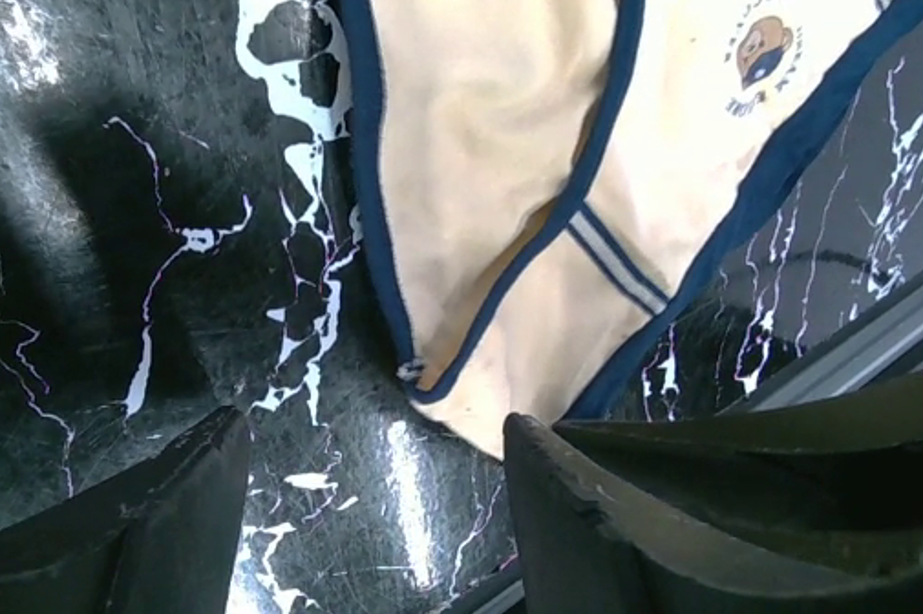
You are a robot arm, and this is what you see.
Q1. In standard pixel coordinates, does the underwear at pixel column 602, row 74 have a smaller x-coordinate than the dark navy edging at pixel column 797, row 141?
A1. yes

Q2. Keeping the dark navy edging at pixel column 797, row 141 visible while masking the underwear at pixel column 602, row 74, from which side of the image should a card slide in: right or left?
A2. left

